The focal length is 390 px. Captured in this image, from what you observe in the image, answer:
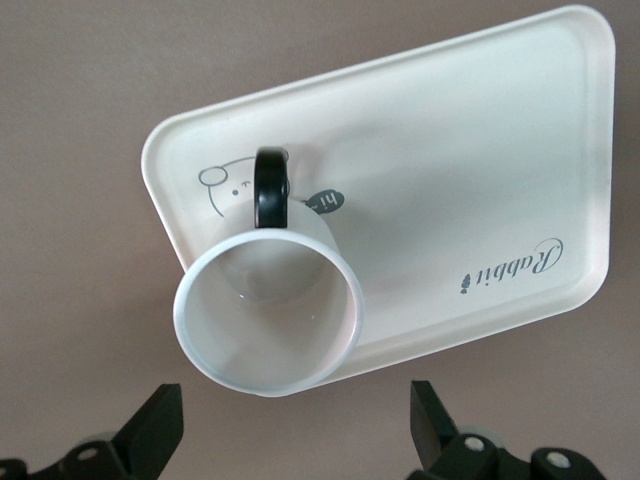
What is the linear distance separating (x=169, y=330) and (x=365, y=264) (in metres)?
0.154

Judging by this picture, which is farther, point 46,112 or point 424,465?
point 46,112

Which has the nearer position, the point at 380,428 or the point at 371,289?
the point at 371,289

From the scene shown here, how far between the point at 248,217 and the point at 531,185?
0.666 feet

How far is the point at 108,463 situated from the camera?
9.9 centimetres

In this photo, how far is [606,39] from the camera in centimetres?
24.2

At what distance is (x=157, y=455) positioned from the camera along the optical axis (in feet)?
0.415

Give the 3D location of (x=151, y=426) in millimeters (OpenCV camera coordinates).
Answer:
(-55, 58, 123)

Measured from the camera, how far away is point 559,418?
369 millimetres

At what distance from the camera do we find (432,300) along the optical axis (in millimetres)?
304

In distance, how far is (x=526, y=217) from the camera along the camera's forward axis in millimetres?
288

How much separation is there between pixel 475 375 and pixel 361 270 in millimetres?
150

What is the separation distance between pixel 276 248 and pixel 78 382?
0.187 m

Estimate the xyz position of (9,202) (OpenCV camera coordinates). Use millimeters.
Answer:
(-198, -26, 243)

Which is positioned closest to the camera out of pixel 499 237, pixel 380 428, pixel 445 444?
pixel 445 444

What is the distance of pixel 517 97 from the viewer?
25.5cm

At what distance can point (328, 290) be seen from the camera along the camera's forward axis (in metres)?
0.261

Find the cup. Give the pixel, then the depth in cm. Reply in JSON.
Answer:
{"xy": [269, 320], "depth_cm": 26.8}
